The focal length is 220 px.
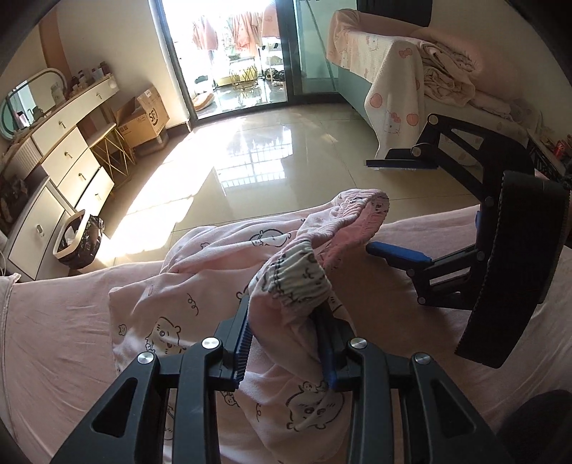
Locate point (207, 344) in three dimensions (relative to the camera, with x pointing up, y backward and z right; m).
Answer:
(-0.041, -0.080, -0.031)

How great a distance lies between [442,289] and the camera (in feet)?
0.480

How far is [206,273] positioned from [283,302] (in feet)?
0.310

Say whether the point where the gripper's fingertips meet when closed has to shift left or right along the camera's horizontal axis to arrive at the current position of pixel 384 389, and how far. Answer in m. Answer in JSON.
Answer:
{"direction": "right", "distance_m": 0.033}

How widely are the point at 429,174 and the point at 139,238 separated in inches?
57.91

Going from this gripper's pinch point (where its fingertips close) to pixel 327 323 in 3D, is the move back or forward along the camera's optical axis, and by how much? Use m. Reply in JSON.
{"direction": "back", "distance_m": 0.034}

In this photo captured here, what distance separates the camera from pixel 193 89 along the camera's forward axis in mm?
1974

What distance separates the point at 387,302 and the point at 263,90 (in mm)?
2350

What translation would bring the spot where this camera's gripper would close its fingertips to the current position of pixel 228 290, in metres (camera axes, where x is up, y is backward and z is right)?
(-0.001, -0.032, -0.041)

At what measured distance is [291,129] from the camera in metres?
1.265

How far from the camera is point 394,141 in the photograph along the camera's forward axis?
814mm

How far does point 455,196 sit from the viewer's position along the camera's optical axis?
825 millimetres

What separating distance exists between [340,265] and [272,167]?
93.8 centimetres

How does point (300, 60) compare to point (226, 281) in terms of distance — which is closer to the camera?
point (226, 281)

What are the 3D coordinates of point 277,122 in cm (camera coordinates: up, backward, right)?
(83.5, -134.2, -3.8)

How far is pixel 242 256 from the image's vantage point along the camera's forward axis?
0.179m

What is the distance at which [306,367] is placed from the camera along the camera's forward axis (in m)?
0.098

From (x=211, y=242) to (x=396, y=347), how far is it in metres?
0.189

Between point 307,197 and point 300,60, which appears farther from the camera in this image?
point 300,60

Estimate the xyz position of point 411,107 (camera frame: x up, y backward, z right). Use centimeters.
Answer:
(55.0, -64.7, 51.6)

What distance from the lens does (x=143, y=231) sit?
890mm

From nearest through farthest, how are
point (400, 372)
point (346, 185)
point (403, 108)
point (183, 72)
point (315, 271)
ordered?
point (400, 372), point (315, 271), point (403, 108), point (346, 185), point (183, 72)

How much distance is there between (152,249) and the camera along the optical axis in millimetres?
824

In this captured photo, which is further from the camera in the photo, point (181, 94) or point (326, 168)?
point (181, 94)

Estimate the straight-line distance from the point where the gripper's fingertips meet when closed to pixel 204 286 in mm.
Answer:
70

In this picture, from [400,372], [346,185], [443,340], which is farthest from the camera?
[346,185]

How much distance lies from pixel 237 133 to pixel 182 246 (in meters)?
1.345
